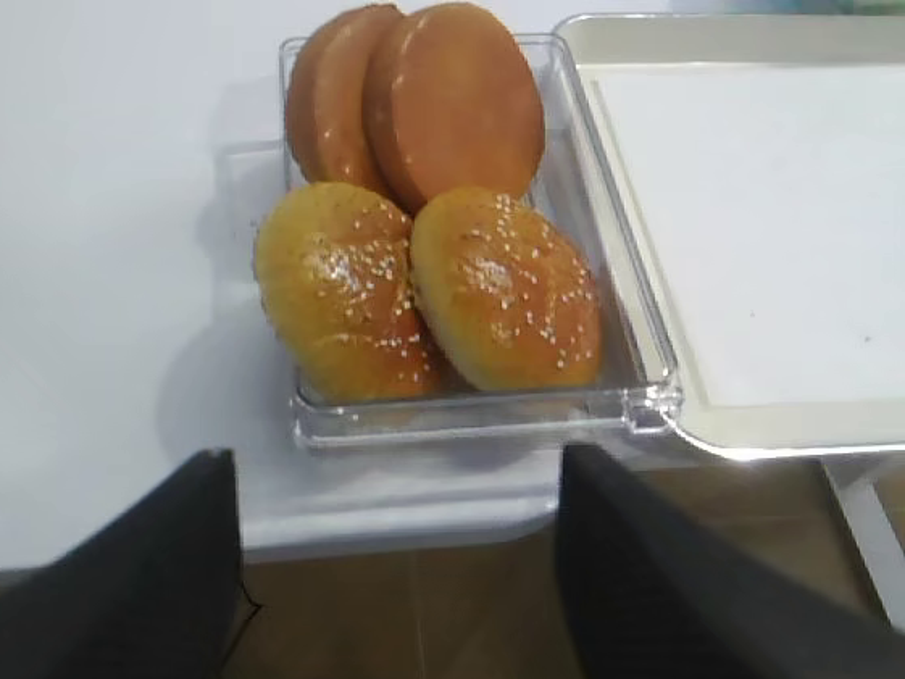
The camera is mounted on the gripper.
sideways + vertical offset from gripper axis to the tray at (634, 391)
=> Go 8.4 cm to the right and 4.2 cm down.
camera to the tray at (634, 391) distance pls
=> 27.2 cm or so.
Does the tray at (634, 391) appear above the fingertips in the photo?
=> Yes.
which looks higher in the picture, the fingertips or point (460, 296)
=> Point (460, 296) is higher in the picture.
